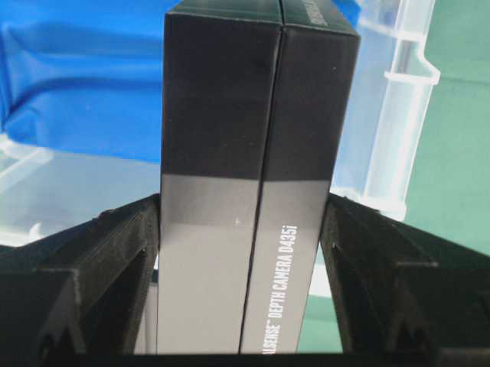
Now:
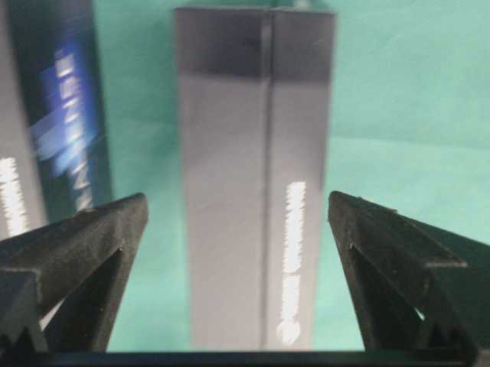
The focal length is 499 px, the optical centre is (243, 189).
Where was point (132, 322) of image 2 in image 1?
out of view
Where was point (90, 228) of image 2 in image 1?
on the gripper
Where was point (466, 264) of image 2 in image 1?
on the gripper
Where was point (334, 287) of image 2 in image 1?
out of view
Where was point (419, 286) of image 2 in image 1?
on the gripper
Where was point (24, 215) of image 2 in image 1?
out of view
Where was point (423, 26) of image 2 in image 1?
hidden
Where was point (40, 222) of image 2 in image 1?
out of view
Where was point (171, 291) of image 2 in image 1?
out of view
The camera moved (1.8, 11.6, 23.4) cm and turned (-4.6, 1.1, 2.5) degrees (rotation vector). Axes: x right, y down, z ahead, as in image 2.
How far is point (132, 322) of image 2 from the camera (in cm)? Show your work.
Match in image 1: out of view, so can't triangulate
Depth ≈ 32.7 cm
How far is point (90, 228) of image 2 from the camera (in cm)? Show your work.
Match in image 1: it moves with the camera, so can't triangulate
Depth ≈ 11.8 cm
